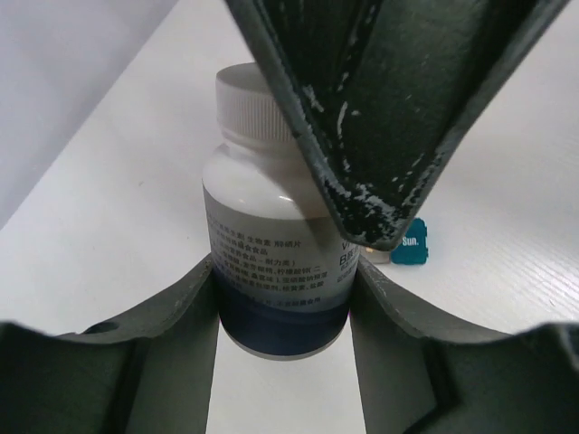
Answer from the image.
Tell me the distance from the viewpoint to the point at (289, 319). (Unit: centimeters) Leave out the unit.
10.9
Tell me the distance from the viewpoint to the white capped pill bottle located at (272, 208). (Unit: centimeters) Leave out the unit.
8.8
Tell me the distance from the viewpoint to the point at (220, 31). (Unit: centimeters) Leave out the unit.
47.5
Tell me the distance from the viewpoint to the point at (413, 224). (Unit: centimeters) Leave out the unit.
29.9
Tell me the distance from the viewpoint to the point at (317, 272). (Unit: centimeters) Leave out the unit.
10.1
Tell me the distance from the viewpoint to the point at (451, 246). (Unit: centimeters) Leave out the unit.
30.5
